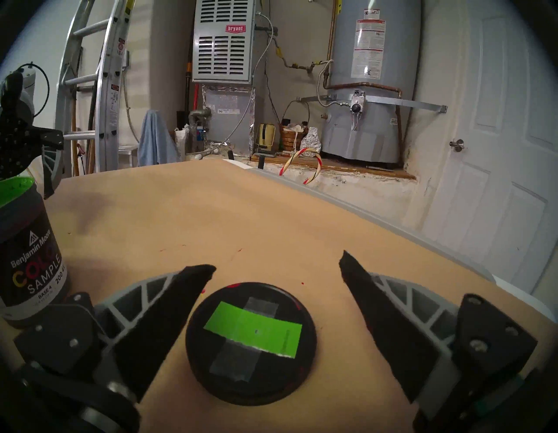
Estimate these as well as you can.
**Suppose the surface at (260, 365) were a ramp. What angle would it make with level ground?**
about 0 degrees

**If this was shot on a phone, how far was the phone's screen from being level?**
about 62 degrees

